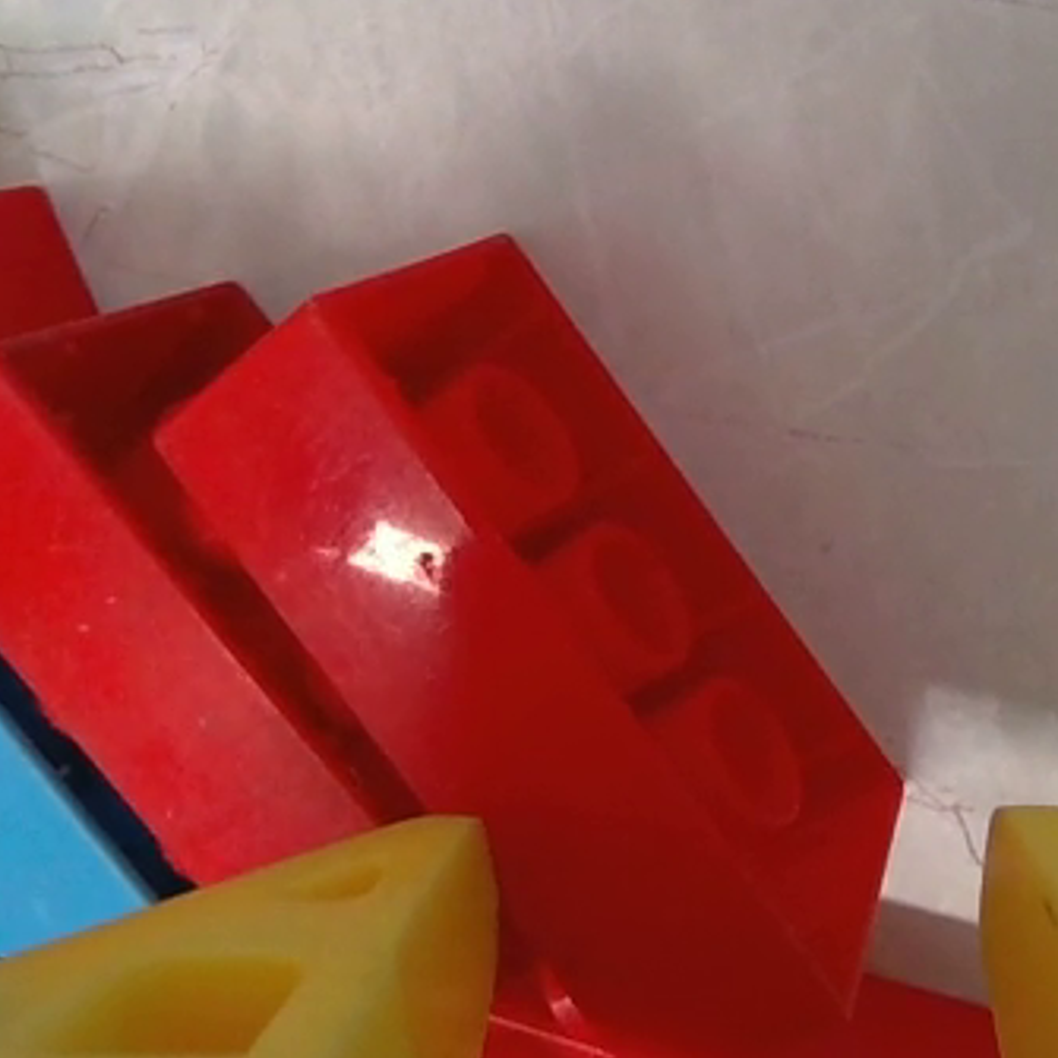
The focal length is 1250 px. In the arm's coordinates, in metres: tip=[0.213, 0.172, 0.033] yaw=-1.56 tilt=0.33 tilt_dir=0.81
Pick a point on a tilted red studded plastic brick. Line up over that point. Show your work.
Tilted red studded plastic brick: at (525, 592)
Spot straight below the gripper: (734, 873)
Gap right in the picture ≈ -0.013 m
Gap up in the picture ≈ 0.024 m
Picture right, in the arm's axes = (cos(yaw), sin(yaw)) = (cos(-1.56), sin(-1.56)) = (0.011, -1.000)
Picture up, in the arm's axes = (-sin(yaw), cos(yaw)) = (1.000, 0.011)
Move = gap right × picture right + gap up × picture up = -0.013 × (0.011, -1.000) + 0.024 × (1.000, 0.011) = (0.024, 0.013) m
New position = tip + move = (0.213, 0.172) + (0.024, 0.013) = (0.237, 0.185) m
Distance to move = √(0.024² + 0.013²) = 0.027 m
Already lined up (within 0.02 m)? 0.027 ≥ 0.02, so no
